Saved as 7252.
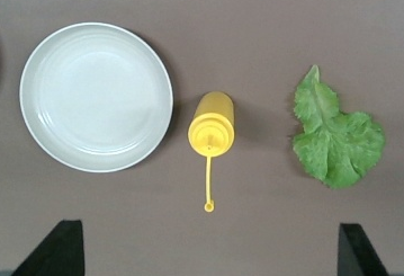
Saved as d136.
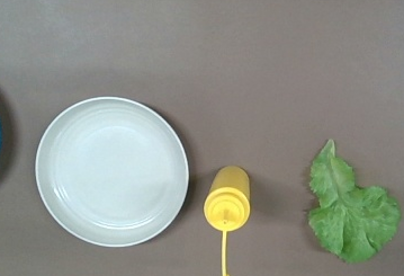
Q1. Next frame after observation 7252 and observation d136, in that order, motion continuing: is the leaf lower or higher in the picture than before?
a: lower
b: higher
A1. a

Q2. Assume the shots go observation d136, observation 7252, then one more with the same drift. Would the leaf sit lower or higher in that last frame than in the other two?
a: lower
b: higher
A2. b

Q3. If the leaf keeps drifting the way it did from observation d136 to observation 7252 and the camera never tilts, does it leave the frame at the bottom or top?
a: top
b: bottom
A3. a

